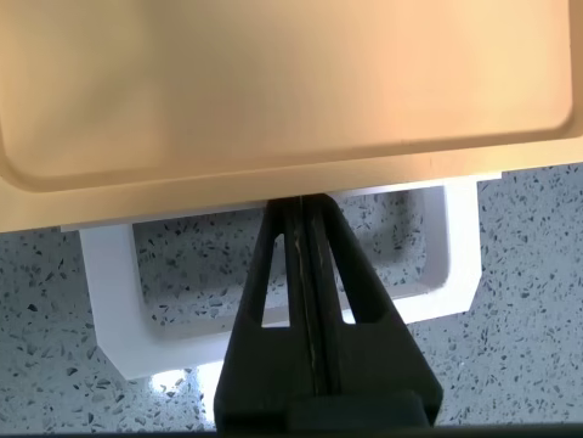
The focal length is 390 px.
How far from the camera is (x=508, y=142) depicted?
123mm

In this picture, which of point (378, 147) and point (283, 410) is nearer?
point (283, 410)

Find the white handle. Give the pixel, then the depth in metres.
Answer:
(439, 263), 0.162 metres

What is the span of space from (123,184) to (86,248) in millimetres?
41

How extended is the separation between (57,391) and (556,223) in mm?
266

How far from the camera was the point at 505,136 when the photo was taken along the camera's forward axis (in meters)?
0.123

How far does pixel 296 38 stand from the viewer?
0.341 ft

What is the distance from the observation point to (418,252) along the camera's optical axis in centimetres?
20.3

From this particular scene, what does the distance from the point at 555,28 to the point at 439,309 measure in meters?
0.103

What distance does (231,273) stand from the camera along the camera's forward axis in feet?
0.578

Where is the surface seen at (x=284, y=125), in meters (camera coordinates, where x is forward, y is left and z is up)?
(0.103, 0.002, 0.024)

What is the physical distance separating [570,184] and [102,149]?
24.4 centimetres

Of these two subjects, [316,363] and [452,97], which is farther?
[452,97]

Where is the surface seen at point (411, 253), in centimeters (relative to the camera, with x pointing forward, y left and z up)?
(20.2, -6.0, -1.7)

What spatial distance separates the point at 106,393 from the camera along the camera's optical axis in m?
0.164

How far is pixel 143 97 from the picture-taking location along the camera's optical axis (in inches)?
3.67

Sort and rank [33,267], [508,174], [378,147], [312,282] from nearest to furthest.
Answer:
[312,282]
[378,147]
[33,267]
[508,174]

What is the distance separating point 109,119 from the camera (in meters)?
0.090
